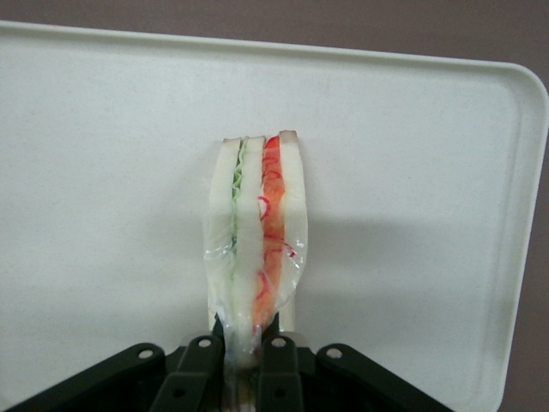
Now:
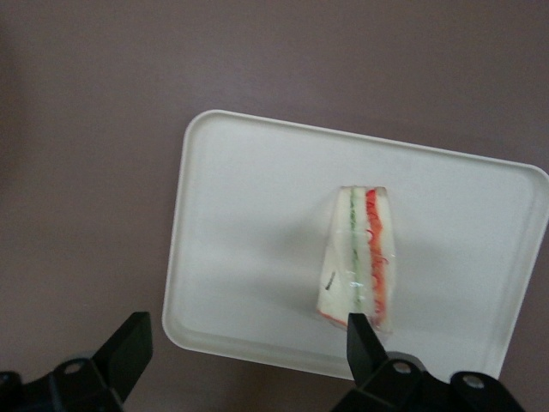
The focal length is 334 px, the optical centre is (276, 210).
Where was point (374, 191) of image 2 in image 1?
[278, 139]
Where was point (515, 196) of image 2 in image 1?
[493, 118]
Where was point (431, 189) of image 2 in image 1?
[366, 122]
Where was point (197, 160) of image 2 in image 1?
out of view
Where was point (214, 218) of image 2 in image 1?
[22, 214]
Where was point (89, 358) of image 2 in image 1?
on the gripper
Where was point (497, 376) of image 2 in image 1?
[499, 390]
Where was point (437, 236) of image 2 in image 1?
[386, 196]
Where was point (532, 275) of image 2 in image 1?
[530, 235]
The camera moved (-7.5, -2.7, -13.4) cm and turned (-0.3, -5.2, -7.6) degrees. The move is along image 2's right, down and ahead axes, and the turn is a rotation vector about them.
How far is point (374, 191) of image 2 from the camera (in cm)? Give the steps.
Same point in image 1: (278, 139)
Lens distortion: small
Without the rotation = (278, 139) rotated by (0.3, 5.2, 7.6) degrees = (318, 140)
Shift in x = 318 − 374 = -56 px
Pixels from centre = 318 − 276 = 42 px
Depth = (focal length × move right − pixels from centre × move ahead) ÷ shift = (334 × (-7.5) − 42 × (-13.4)) ÷ (-56) = (-2505 − (-562.8)) ÷ (-56) = -1942.2 ÷ (-56) = 34.7 cm
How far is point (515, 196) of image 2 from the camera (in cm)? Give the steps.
Same point in image 1: (493, 118)
Lens distortion: small
Without the rotation = (493, 118) rotated by (0.3, 5.2, 7.6) degrees = (551, 143)
Shift in y = 143 − 196 = -53 px
Pixels from centre = 143 − 210 = -67 px
Depth = (focal length × move down − pixels from centre × move ahead) ÷ shift = (334 × (-2.7) − (-67) × (-13.4)) ÷ (-53) = (-901.8 − 897.8) ÷ (-53) = -1799.6 ÷ (-53) = 34.0 cm
